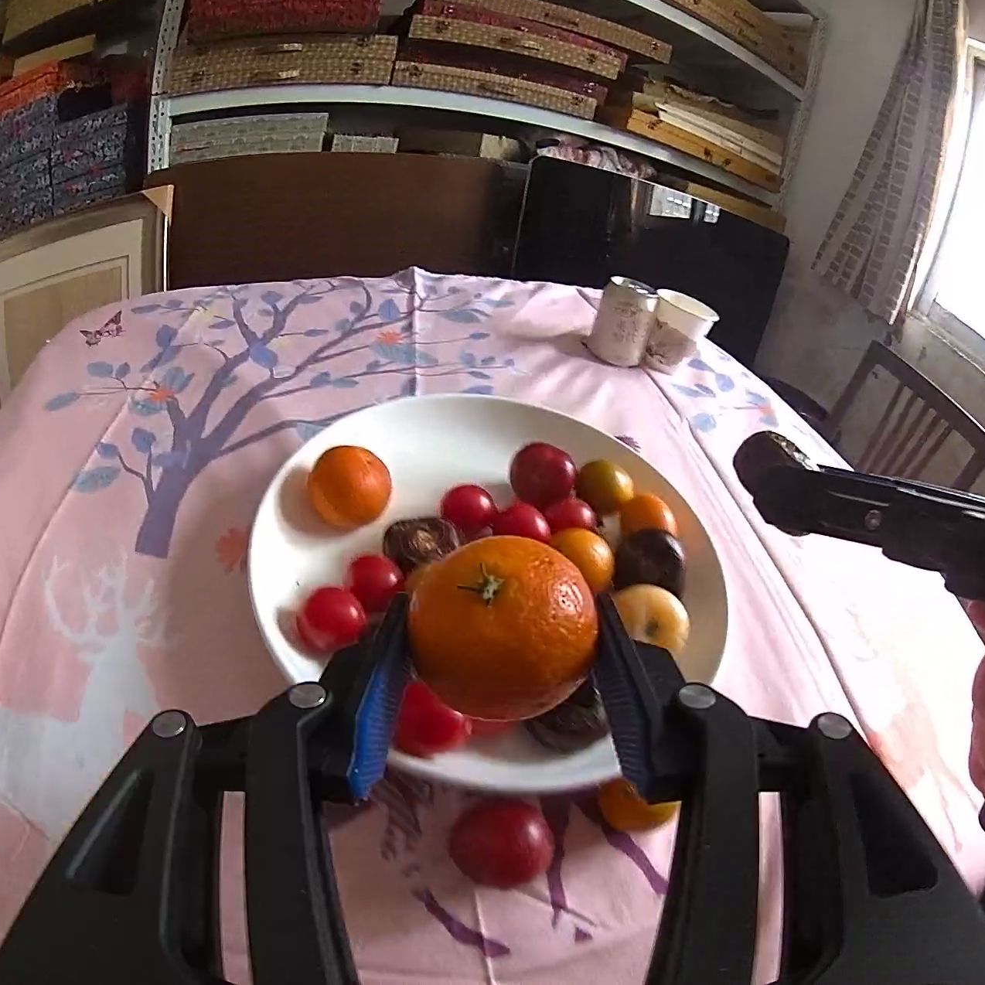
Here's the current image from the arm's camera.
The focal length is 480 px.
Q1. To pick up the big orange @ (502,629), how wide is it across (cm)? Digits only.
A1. 4.3

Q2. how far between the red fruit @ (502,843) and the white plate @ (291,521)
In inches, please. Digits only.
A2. 7.2

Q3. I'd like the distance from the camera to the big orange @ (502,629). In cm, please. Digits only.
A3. 9.5

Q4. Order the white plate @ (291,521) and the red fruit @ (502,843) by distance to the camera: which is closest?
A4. red fruit

